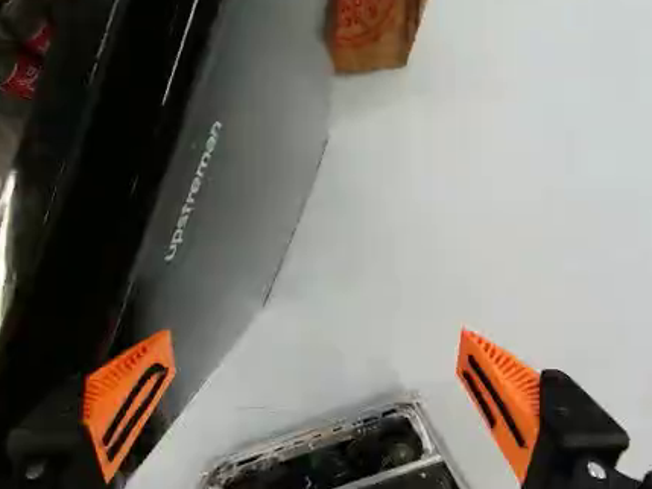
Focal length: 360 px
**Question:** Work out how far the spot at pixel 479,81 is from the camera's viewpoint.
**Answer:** That's 93.3 cm.

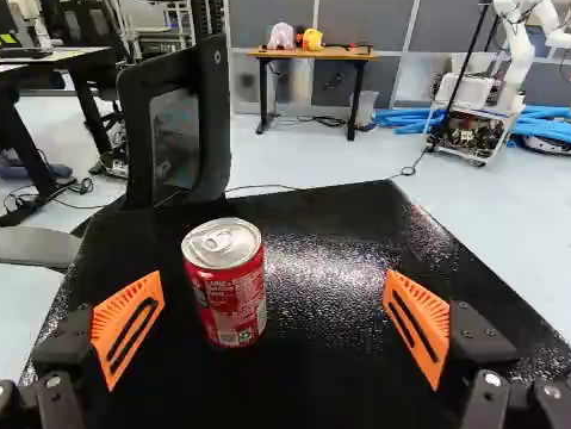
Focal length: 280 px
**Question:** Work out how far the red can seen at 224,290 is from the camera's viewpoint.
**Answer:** That's 19.2 cm.

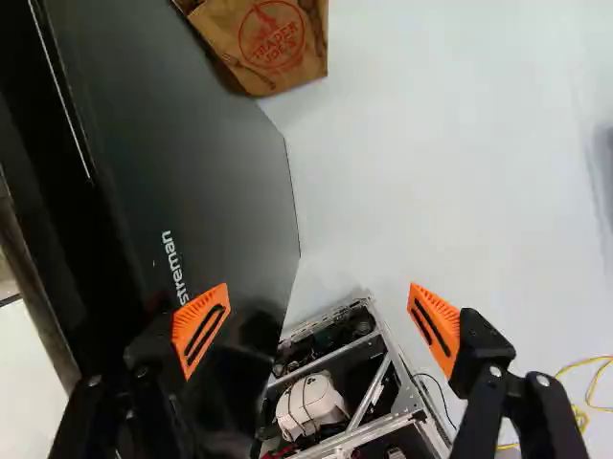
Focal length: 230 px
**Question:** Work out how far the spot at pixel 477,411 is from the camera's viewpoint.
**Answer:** That's 8.8 cm.

